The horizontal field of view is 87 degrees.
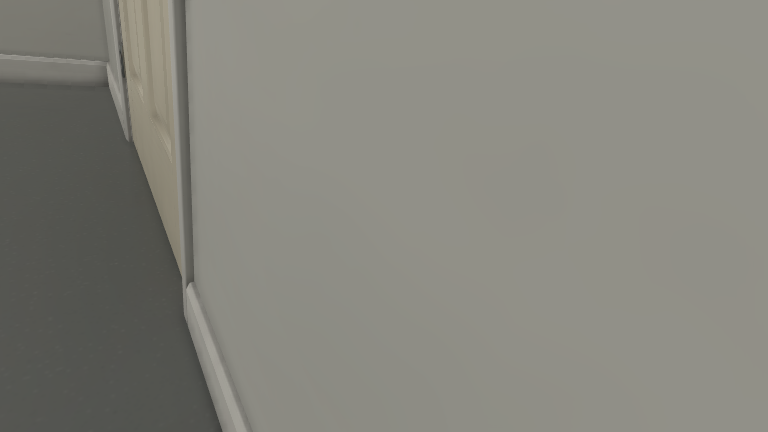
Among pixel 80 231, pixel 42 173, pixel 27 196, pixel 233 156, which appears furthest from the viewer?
pixel 42 173

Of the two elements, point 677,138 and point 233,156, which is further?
point 233,156

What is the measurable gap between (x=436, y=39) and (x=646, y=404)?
0.14 metres

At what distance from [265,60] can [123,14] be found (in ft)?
3.35

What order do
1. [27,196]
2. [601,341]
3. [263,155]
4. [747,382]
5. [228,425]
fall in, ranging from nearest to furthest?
1. [747,382]
2. [601,341]
3. [263,155]
4. [228,425]
5. [27,196]

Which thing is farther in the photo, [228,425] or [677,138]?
[228,425]

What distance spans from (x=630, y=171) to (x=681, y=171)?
0.01 metres

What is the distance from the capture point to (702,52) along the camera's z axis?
0.298 ft

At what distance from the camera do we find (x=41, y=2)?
144.5cm

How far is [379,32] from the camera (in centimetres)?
18.5

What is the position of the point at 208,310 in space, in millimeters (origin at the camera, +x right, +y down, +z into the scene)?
(-269, 145, 616)

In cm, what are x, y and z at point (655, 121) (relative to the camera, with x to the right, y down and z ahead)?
(6.8, -2.4, 10.0)

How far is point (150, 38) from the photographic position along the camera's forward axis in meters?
0.76

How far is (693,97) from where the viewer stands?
0.306 feet

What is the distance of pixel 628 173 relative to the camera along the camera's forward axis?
107 millimetres

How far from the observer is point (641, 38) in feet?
0.33

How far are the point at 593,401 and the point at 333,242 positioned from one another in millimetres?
163

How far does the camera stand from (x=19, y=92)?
56.77 inches

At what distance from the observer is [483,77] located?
0.14 meters

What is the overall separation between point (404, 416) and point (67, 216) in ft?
3.33

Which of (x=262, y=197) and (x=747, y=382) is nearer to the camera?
(x=747, y=382)

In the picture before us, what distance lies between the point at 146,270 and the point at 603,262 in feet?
2.94

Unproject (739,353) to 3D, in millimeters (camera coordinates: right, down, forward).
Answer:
(82, 32, 93)
